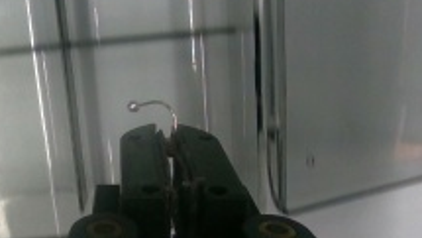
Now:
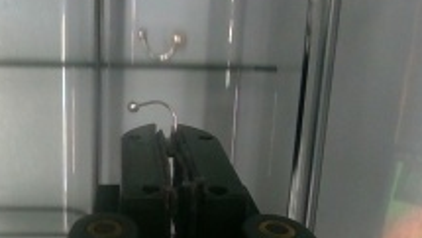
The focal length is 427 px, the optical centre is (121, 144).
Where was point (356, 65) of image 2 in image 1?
out of view
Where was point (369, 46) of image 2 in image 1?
out of view
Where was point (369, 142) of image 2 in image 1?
out of view
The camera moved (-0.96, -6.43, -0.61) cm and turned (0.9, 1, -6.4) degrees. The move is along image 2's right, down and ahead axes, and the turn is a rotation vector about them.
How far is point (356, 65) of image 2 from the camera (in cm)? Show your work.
In image 1: out of view, so can't triangulate
Depth ≈ 16.4 cm
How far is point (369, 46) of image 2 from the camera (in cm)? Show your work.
In image 1: out of view, so can't triangulate
Depth ≈ 16.3 cm
